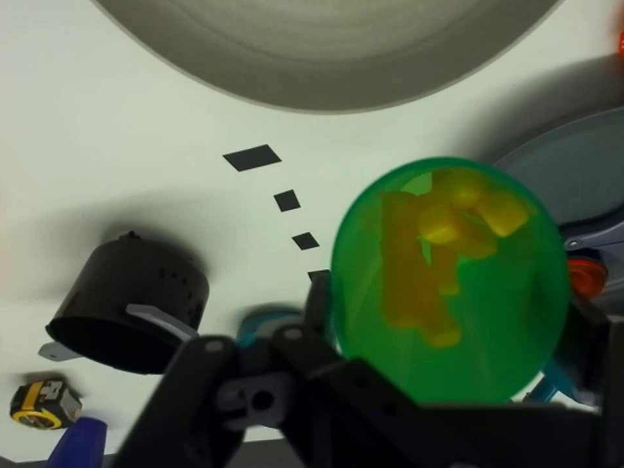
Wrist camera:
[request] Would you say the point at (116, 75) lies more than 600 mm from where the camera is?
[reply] nope
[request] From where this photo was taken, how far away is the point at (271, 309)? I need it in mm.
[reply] 498 mm
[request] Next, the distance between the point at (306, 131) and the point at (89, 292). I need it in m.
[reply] 0.203 m
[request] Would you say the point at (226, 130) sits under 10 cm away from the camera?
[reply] nope
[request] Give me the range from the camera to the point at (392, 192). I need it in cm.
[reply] 16.3 cm
